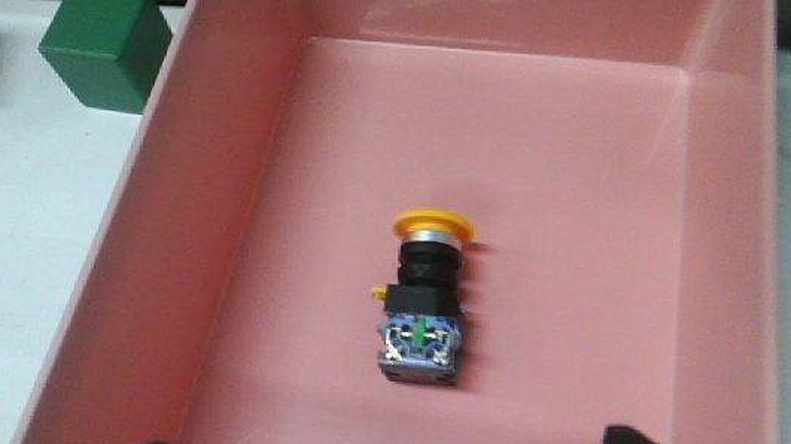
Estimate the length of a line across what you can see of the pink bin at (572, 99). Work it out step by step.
Actual size ≈ 24.1 cm
Edge pixels: (72, 306), (773, 306)
Size in the image = 773 − 72 = 701 px
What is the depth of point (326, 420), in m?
0.336
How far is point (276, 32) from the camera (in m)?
0.389
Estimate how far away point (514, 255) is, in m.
0.361
